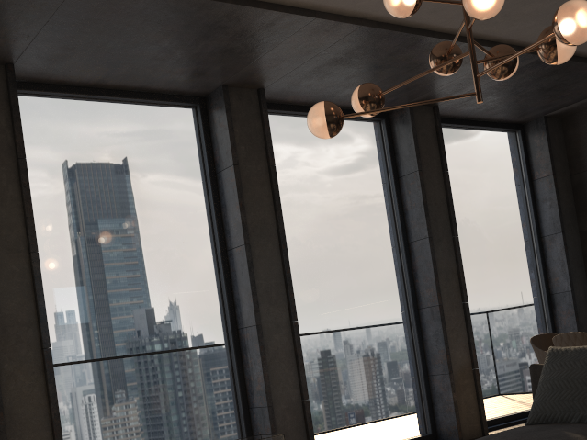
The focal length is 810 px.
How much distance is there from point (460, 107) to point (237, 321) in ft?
10.3

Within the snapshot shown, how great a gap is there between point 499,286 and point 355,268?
1834 mm

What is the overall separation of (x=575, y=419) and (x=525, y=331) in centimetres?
411

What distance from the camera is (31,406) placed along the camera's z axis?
485 centimetres

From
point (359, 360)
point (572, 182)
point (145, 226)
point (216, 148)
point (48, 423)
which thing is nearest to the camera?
point (48, 423)

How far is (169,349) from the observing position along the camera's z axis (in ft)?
18.9

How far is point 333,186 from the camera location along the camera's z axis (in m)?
7.00

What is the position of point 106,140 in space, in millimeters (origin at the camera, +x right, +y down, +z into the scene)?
(-1325, -557, 5861)

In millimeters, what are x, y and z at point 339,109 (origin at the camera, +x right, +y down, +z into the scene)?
(234, -553, 4235)

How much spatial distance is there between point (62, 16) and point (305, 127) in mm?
2641

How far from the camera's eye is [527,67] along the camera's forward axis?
270 inches

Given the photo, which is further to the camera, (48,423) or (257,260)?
(257,260)

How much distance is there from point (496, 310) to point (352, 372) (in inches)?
77.0

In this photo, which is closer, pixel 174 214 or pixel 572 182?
pixel 174 214

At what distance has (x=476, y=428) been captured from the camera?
276 inches

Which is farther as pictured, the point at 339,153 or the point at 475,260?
the point at 475,260

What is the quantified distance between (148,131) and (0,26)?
1.52 meters

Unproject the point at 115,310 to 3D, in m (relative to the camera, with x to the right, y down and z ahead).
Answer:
(-1.24, 0.62, 5.60)

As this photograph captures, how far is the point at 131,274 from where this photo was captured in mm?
5734

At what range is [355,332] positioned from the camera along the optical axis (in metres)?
6.80

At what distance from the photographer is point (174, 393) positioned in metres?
5.70

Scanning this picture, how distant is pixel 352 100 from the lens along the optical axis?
15.5ft

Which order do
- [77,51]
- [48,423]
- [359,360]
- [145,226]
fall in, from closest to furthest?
1. [48,423]
2. [77,51]
3. [145,226]
4. [359,360]
